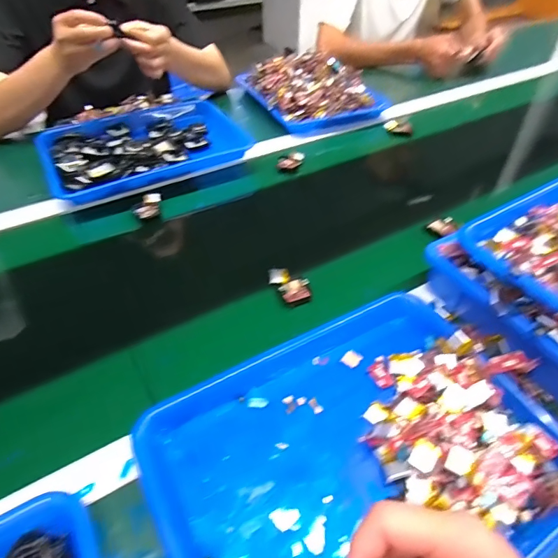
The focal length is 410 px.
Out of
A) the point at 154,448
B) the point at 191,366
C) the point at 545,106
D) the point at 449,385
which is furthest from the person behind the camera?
the point at 545,106

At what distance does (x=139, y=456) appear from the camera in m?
0.332

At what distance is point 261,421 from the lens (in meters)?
0.379

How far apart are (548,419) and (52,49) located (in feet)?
2.694

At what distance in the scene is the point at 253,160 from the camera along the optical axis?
710 mm

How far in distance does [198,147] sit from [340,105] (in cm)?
29.0

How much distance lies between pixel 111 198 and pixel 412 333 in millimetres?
483

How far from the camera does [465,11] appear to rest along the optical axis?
1.177 meters

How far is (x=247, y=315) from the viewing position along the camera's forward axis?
0.553 m

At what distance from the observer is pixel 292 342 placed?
17.38 inches

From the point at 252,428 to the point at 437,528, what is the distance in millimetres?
204

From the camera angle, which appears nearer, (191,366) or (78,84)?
(191,366)

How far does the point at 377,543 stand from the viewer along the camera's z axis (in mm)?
207

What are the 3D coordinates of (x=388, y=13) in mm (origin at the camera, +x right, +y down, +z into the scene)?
(298, -723, 1111)

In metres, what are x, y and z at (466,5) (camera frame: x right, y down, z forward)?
(0.537, -0.786, 1.171)

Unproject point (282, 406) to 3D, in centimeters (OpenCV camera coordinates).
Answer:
(0.3, 12.2, 39.1)

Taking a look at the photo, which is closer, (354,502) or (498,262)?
(354,502)

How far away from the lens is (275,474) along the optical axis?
1.139 feet

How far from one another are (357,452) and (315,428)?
0.042m

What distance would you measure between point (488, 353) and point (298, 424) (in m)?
0.221

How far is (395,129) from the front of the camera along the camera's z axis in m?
0.818

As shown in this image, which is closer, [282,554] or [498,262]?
[282,554]

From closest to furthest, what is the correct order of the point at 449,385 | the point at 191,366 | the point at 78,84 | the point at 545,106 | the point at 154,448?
the point at 154,448, the point at 449,385, the point at 191,366, the point at 78,84, the point at 545,106
